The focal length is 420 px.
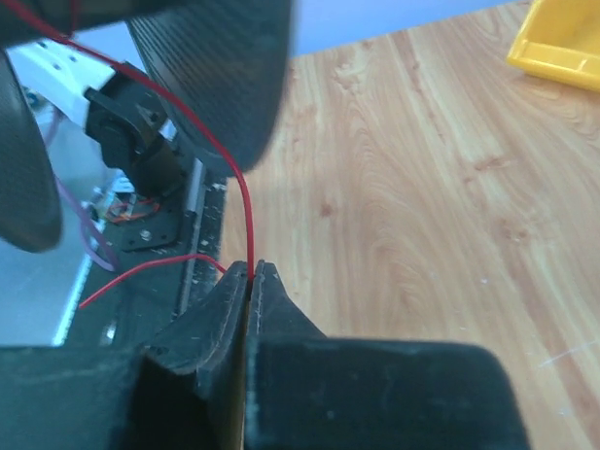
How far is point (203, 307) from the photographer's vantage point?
0.324ft

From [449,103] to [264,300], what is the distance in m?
0.476

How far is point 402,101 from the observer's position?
0.532 metres

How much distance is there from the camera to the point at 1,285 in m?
0.469

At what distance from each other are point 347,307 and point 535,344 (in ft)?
0.454

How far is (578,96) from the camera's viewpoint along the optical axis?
46.8 centimetres

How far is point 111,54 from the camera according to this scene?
2.244 ft

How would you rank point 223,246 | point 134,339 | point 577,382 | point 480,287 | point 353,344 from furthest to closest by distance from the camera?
point 223,246 > point 134,339 > point 480,287 > point 577,382 > point 353,344

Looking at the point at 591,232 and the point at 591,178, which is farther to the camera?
the point at 591,178

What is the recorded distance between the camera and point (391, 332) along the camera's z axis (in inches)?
13.37

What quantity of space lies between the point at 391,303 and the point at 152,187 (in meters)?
0.298

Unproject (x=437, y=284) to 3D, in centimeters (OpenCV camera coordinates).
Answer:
(11.4, 5.0, 36.0)

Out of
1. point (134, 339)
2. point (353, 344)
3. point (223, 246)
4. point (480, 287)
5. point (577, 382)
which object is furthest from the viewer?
point (223, 246)

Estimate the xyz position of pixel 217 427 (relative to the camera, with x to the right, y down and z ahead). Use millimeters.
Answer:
(-13, 32, 66)

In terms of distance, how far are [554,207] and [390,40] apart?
375mm

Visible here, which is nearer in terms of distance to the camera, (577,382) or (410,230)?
(577,382)

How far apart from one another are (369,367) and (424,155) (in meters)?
0.456

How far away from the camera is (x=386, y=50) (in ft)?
2.039

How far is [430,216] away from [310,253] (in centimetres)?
11.8

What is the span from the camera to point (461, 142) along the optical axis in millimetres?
462

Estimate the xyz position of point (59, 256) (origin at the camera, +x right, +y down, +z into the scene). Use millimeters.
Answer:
(-290, 38, 479)

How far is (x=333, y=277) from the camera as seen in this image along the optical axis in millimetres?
386

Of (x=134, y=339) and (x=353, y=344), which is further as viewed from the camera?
(x=134, y=339)
